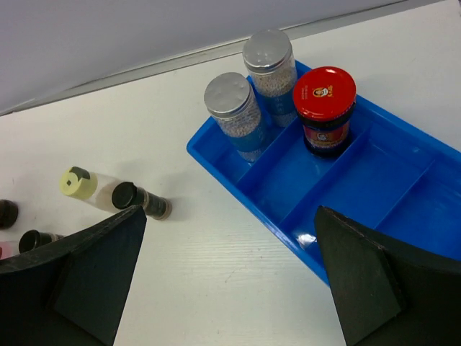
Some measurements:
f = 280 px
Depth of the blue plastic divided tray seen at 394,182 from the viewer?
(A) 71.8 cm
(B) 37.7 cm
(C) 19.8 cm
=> (B) 37.7 cm
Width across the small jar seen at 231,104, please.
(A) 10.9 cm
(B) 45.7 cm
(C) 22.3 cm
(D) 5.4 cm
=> (D) 5.4 cm
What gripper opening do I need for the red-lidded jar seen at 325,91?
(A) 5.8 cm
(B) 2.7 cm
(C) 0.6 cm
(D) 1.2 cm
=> (A) 5.8 cm
